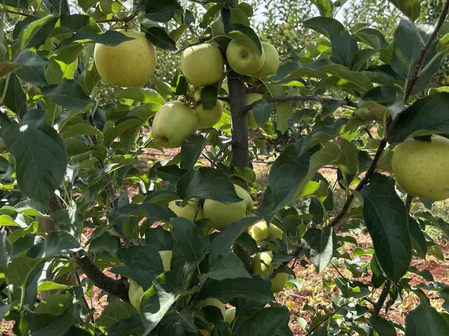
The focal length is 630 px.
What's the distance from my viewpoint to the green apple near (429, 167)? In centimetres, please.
62.7
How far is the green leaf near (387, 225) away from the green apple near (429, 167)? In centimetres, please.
7.3
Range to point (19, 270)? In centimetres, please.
58.3
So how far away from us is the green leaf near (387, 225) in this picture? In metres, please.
0.615
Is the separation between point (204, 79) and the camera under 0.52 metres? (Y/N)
N
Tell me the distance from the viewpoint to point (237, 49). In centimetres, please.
84.6
